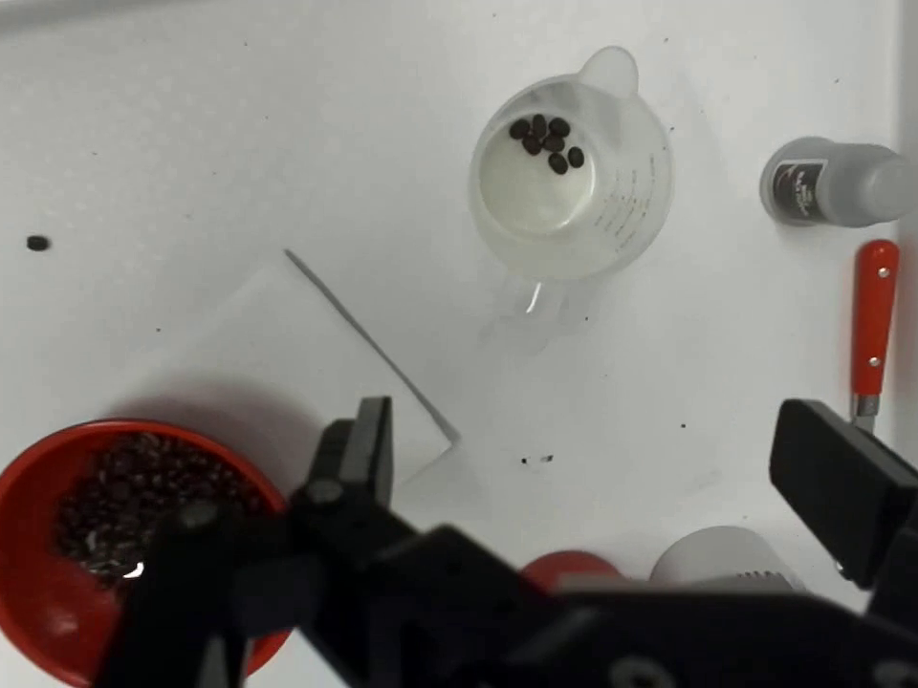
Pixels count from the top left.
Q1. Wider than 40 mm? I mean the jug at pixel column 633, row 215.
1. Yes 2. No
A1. 1

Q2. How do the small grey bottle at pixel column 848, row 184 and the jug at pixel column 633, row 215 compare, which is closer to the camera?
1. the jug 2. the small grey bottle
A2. 2

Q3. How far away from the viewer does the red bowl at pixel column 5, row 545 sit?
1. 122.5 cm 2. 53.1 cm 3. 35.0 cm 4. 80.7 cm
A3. 3

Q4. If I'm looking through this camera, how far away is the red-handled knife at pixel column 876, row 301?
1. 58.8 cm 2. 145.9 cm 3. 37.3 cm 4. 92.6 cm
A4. 3

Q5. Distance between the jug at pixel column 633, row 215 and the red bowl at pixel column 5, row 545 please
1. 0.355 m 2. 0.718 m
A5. 1

